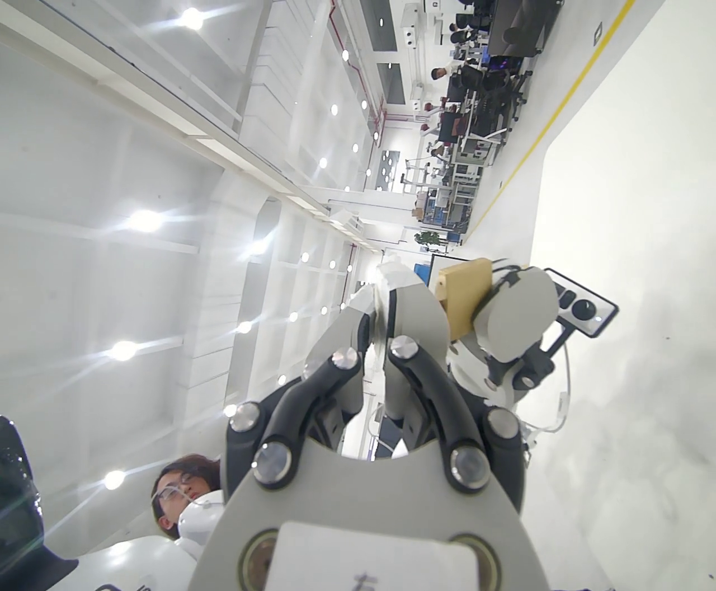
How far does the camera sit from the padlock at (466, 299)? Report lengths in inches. 6.9in
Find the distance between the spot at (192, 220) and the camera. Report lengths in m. 3.498m
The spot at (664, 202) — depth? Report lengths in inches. 9.9in
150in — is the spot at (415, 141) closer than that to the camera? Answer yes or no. no
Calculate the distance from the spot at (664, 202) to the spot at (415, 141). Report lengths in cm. 732.3cm
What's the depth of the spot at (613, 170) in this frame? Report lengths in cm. 33.6cm
